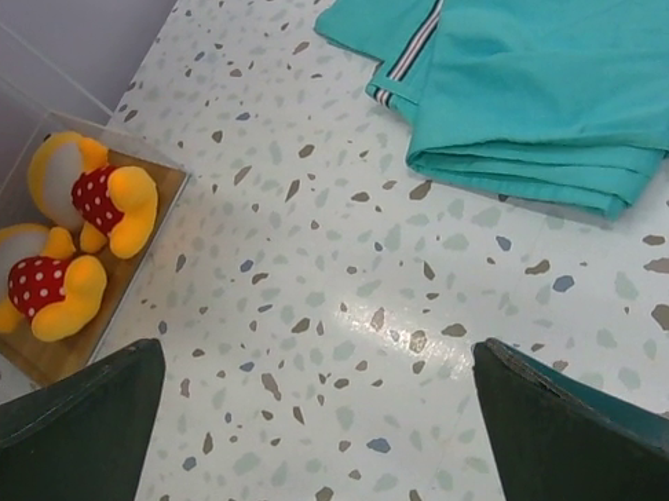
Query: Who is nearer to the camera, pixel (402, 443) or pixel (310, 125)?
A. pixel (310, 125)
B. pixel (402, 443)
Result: B
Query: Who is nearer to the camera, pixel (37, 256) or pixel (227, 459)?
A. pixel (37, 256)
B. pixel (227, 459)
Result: B
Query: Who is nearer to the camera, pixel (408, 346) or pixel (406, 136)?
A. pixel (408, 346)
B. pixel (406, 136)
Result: A
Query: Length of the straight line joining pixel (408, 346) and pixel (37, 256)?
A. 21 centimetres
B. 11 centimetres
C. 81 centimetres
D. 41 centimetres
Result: D
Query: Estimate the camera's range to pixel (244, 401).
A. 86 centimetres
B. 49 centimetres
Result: B
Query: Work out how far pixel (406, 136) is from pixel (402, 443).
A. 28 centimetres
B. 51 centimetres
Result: A
